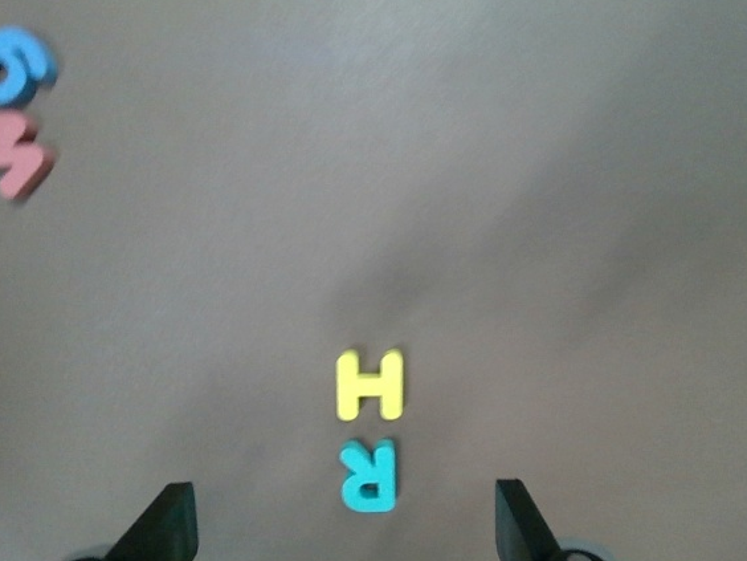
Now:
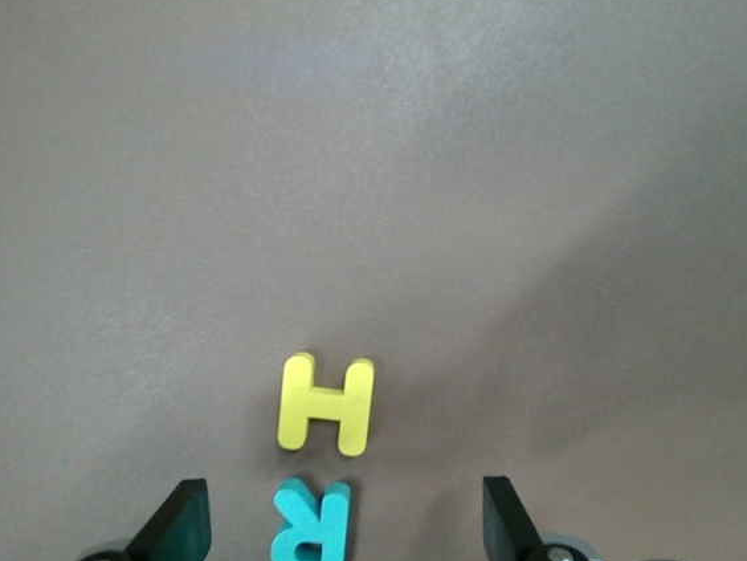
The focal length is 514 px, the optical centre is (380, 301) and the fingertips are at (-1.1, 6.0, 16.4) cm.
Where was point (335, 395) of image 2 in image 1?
[375, 378]
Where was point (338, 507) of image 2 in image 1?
[387, 456]
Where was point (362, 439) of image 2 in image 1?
[398, 408]
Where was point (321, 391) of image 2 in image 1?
[365, 377]
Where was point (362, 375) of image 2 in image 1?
[393, 363]
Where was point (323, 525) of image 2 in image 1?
[377, 470]
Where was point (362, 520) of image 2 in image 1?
[405, 463]
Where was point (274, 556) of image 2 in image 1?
[344, 496]
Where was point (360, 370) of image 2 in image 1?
[392, 359]
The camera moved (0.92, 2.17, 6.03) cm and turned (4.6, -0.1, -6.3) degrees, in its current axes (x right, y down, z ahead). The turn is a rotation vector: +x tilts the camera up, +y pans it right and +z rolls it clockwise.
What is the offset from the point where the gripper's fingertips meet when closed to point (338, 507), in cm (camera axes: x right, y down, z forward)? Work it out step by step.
Match in image 1: (387, 456)
Lens distortion: small
With the camera's turn undone = (387, 456) rotated by (-4.6, 0.1, 6.3) degrees = (368, 502)
Shift in x = 368 − 338 = 30 px
Pixels from centre = 368 − 380 = -12 px
Depth = (focal length × move right − pixels from centre × move ahead) ÷ shift = (514 × 0.92 − (-12) × 6.03) ÷ 30 = (472.88 − (-72.36)) ÷ 30 = 545.24 ÷ 30 = 18.2 cm
Right of the camera = (x − centre x) × depth ÷ focal length = (338 − 380) × 18.2 ÷ 514 = -1.5 cm
Down from the camera = (y − centre y) × depth ÷ focal length = (507 − 301) × 18.2 ÷ 514 = 7.3 cm
Offset = (right, down, depth) − fingertips = (-1.5, 7.3, 18.2) − (-1.1, 6.0, 16.4) = (-0.4, 1.3, 1.8) cm
Would closing now pinch that exact spot? no
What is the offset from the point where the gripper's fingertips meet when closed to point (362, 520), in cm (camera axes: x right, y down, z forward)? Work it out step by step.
Match in image 1: (405, 463)
Lens distortion: small
With the camera's turn undone = (405, 463) rotated by (-4.6, 0.1, 6.3) degrees = (386, 511)
Shift in x = 386 − 362 = 24 px
Pixels from centre = 386 − 380 = 6 px
Depth = (focal length × move right − pixels from centre × move ahead) ÷ shift = (514 × 0.92 − 6 × 6.03) ÷ 24 = (472.88 − 36.18) ÷ 24 = 436.7 ÷ 24 = 18.2 cm
Right of the camera = (x − centre x) × depth ÷ focal length = (362 − 380) × 18.2 ÷ 514 = -0.6 cm
Down from the camera = (y − centre y) × depth ÷ focal length = (520 − 301) × 18.2 ÷ 514 = 7.8 cm
Offset = (right, down, depth) − fingertips = (-0.6, 7.8, 18.2) − (-1.1, 6.0, 16.4) = (0.5, 1.8, 1.8) cm
Would closing now pinch that exact spot? no
